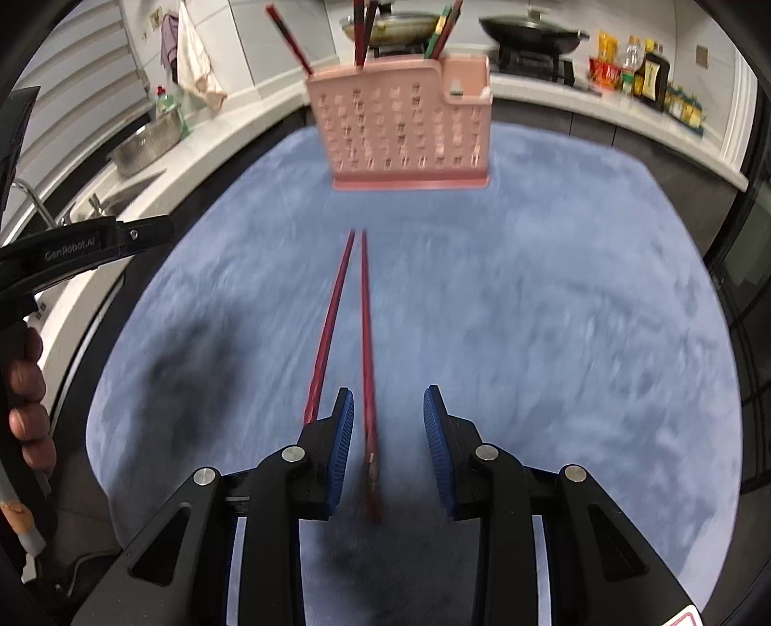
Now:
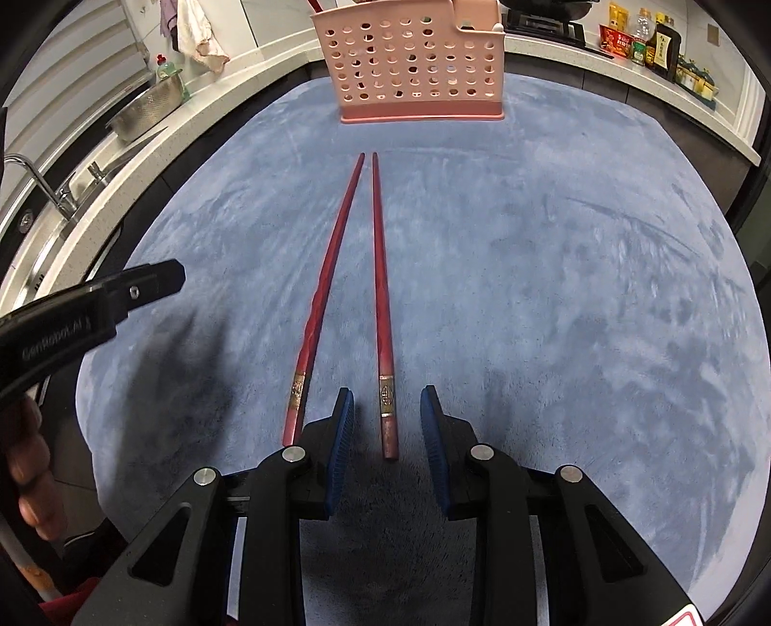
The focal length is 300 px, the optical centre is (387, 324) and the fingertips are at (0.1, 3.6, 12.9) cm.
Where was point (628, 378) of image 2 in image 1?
[579, 453]
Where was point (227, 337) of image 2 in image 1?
[235, 409]
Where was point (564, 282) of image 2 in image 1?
[529, 369]
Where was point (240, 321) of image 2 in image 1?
[246, 396]
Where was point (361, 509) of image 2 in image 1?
[352, 555]
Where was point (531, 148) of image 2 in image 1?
[512, 221]
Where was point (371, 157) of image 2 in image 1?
[361, 236]
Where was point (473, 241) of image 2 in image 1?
[450, 331]
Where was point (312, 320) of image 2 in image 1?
[310, 404]
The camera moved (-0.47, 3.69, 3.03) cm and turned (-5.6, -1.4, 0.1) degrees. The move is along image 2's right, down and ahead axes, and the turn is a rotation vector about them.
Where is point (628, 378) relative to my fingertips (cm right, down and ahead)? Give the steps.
In image 1: (579, 453)
Lens distortion: too large to triangulate
Depth: about 11.9 cm
Right of the camera: about 12.8 cm
Down from the camera: about 2.9 cm
Offset = (right, down, depth) - fingertips = (12.8, 2.9, 11.9) - (0.1, 3.6, 12.9) = (12.7, -0.7, -1.0) cm
Is that point where the fingertips would close? no
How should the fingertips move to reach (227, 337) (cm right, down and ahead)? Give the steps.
In image 1: (235, 409)
Lens distortion: too large to triangulate
Depth: about 17.5 cm
Right of the camera: about -10.4 cm
Down from the camera: about 0.9 cm
Offset = (right, down, depth) - fingertips = (-10.4, 0.9, 17.5) - (0.1, 3.6, 12.9) = (-10.5, -2.7, 4.6) cm
Is that point where the fingertips would close? no
